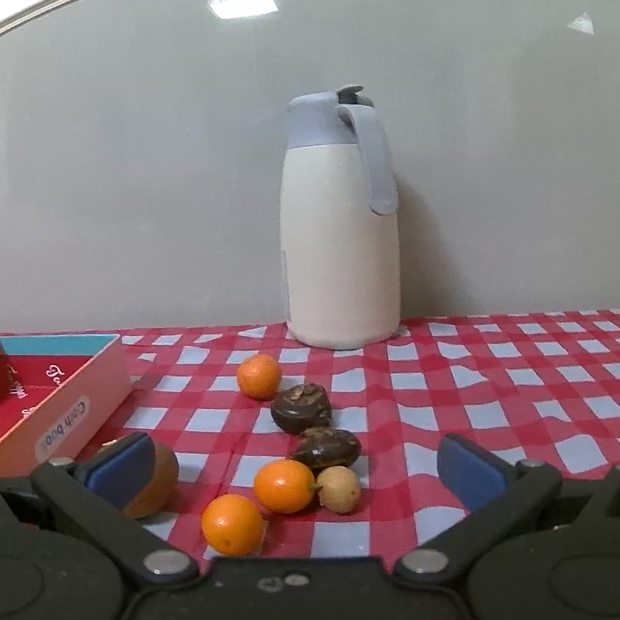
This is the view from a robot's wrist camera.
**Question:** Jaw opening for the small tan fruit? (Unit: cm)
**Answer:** 2.5

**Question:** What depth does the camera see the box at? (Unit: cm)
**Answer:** 29.2

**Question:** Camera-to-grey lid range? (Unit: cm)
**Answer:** 38.8

